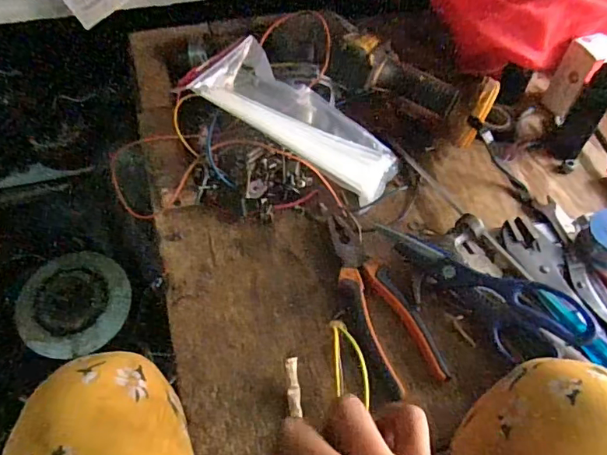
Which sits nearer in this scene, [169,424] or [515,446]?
[515,446]

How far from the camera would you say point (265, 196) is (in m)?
0.53

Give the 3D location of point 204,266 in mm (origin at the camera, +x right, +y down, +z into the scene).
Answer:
(-99, 39, 492)

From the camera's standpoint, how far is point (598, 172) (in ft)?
1.89

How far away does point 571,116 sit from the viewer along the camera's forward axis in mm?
567

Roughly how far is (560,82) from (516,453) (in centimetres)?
48.4

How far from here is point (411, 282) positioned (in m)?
0.46

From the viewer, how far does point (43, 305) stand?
69.0 centimetres

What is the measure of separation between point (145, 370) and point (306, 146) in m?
0.27

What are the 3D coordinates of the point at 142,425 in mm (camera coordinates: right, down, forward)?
(-117, 143, 355)

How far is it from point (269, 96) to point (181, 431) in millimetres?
341

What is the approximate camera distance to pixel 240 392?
0.42 meters

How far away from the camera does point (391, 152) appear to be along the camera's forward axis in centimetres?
56.6

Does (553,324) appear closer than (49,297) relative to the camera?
Yes

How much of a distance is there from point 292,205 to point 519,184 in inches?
10.11

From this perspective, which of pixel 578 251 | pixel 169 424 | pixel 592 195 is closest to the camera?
pixel 169 424

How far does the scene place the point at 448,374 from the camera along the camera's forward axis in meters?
0.42

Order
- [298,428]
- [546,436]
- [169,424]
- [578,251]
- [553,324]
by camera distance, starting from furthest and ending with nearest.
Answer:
[578,251]
[553,324]
[169,424]
[546,436]
[298,428]

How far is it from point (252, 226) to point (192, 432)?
208 millimetres

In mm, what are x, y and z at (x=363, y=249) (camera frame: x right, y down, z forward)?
(59, 22, 485)

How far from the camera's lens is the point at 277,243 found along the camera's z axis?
509 mm

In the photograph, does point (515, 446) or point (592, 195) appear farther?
point (592, 195)

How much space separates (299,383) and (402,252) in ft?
0.52
